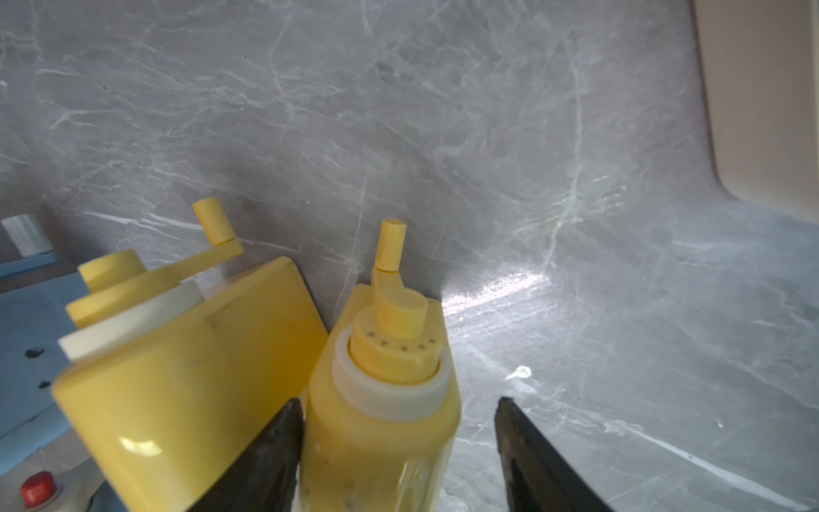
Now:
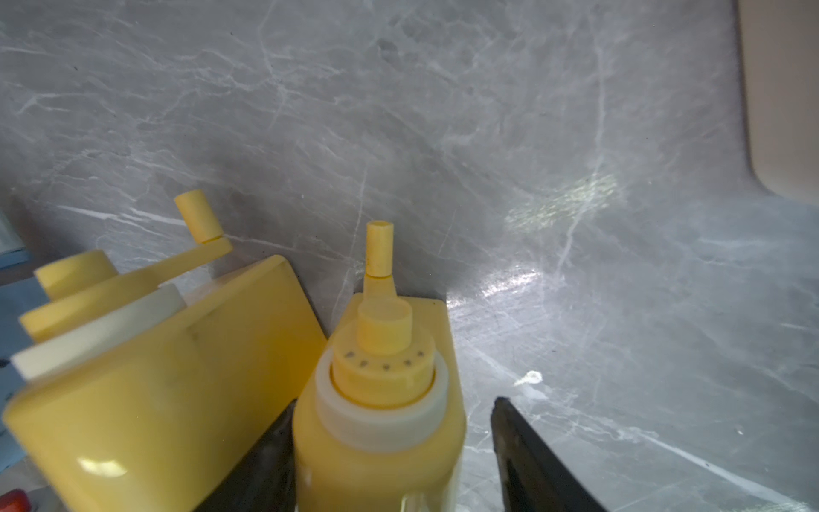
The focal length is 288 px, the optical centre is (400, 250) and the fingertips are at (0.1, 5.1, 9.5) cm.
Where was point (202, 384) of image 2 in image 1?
[219, 368]
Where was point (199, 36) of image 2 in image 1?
[217, 59]
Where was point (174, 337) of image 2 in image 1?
[196, 324]
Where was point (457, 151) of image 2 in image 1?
[449, 161]
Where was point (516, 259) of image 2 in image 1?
[504, 260]
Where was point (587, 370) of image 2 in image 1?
[573, 365]
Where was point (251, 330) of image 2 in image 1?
[261, 322]
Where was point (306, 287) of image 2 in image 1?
[310, 287]
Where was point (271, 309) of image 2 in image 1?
[278, 304]
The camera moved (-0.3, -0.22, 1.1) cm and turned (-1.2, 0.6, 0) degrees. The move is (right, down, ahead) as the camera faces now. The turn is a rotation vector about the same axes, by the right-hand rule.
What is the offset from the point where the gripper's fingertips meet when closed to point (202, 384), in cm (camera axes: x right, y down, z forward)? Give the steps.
Same point in image 1: (219, 368)
Lens distortion: small
Corrected for the turn = (219, 368) rotated by (1.2, -0.6, 0) degrees = (216, 362)
Parallax in y = 362 − 384 = -22 px
Pixels from centre = 362 − 250 = 112 px
Depth = (focal length × move down − pixels from centre × move ahead) ÷ parallax = (288 × (-0.22) − 112 × 1.1) ÷ (-22) = (-63.36 − 123.2) ÷ (-22) = -186.56 ÷ (-22) = 8.5 cm
Right of the camera ≈ -5.8 cm
Down from the camera ≈ 3.7 cm
Offset = (right, down, depth) − fingertips = (-5.8, 3.7, 8.5) − (0.1, 5.1, 9.5) = (-5.9, -1.4, -1.0) cm
Is that point where the fingertips would close? no
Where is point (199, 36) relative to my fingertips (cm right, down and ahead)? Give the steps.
Same point in image 1: (217, 59)
Lens distortion: small
Corrected for the turn = (217, 59) rotated by (1.2, -0.6, 0) degrees = (210, 49)
Parallax in y = 49 − 36 = 13 px
Pixels from centre = 49 − 250 = -201 px
Depth = (focal length × move down − pixels from centre × move ahead) ÷ parallax = (288 × (-0.22) − (-201) × 1.1) ÷ 13 = (-63.36 − (-221.1)) ÷ 13 = 157.74 ÷ 13 = 12.1 cm
Right of the camera ≈ -8.5 cm
Down from the camera ≈ -8.4 cm
Offset = (right, down, depth) − fingertips = (-8.5, -8.4, 12.1) − (0.1, 5.1, 9.5) = (-8.6, -13.5, 2.6) cm
Is that point where the fingertips would close? no
